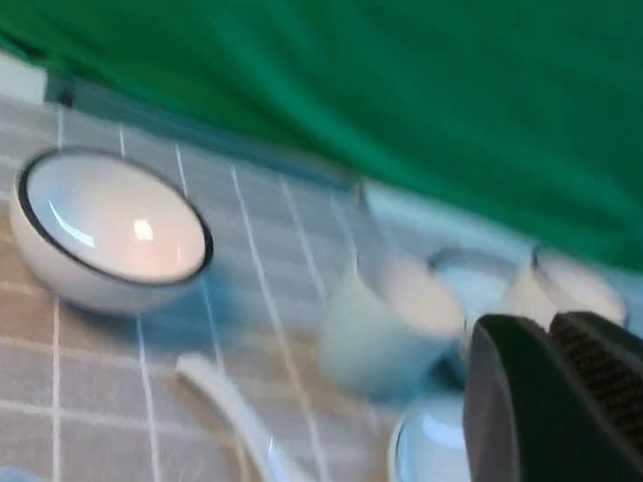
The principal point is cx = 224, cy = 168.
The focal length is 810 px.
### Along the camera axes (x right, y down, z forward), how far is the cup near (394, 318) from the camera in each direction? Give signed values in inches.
[3.6, 3.2, 17.3]

